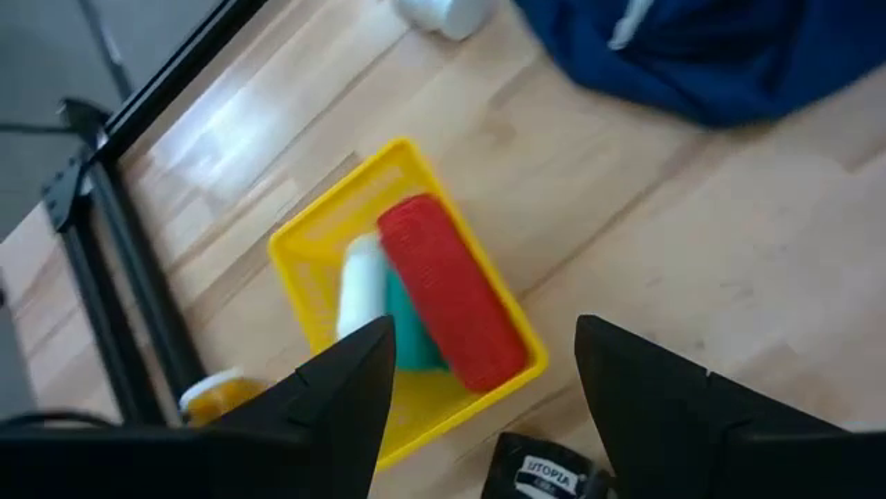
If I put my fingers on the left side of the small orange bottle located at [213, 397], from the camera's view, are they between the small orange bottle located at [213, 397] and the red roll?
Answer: No
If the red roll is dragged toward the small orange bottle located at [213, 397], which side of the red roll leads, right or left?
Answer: Left
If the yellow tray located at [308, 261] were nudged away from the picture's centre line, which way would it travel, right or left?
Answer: Left
